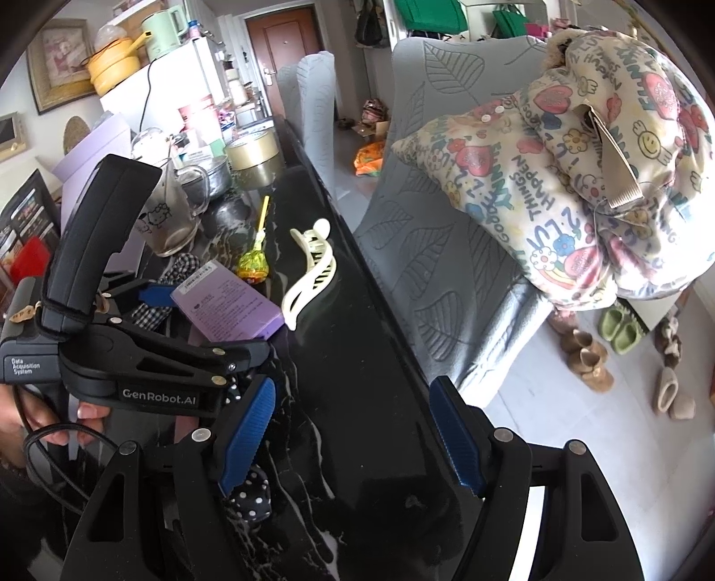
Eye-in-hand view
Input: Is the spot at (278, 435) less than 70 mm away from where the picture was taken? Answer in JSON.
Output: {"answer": false}
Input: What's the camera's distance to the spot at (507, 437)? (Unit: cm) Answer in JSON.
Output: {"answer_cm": 6.9}
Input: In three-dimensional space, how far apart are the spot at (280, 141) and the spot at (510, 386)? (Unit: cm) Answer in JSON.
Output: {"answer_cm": 101.0}
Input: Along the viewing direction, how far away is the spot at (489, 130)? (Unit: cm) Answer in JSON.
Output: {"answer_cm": 17.9}
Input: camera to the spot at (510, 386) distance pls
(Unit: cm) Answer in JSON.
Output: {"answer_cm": 81.5}
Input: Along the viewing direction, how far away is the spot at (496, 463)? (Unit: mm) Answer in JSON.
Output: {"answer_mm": 63}
